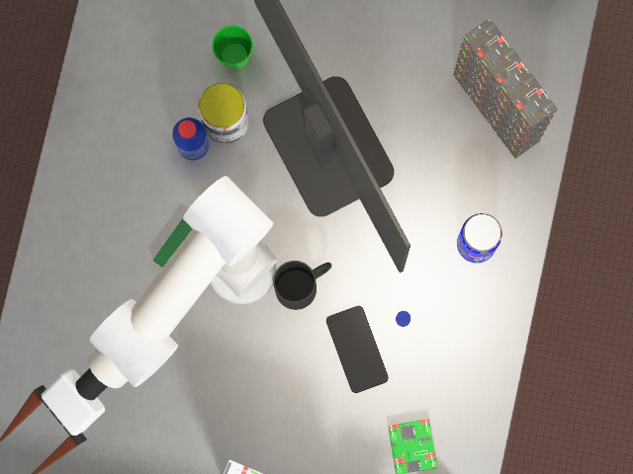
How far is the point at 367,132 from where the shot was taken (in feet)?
11.760

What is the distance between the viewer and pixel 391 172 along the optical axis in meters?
3.574

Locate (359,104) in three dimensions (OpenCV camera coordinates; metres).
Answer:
(0.077, -0.239, 3.594)

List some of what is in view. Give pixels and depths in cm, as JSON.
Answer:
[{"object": "jar", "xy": [224, 113], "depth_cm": 345.2}, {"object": "bottle", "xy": [190, 138], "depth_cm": 346.5}]

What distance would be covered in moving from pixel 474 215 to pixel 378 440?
0.438 meters

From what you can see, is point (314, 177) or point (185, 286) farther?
point (314, 177)

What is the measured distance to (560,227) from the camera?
4375mm

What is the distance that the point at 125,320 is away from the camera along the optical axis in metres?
3.022

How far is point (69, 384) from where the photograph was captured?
3106mm

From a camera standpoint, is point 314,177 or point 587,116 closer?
point 314,177

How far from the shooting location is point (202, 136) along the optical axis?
11.432 feet

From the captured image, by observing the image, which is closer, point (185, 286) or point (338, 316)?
point (185, 286)

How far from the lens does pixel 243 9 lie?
11.904ft

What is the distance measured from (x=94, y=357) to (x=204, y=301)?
0.517m

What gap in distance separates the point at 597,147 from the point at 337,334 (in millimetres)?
1103

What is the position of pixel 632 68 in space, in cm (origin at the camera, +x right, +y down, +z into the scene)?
(69.9, -37.3, 442.3)

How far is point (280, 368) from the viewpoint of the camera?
11.605 feet

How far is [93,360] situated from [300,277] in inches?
23.43
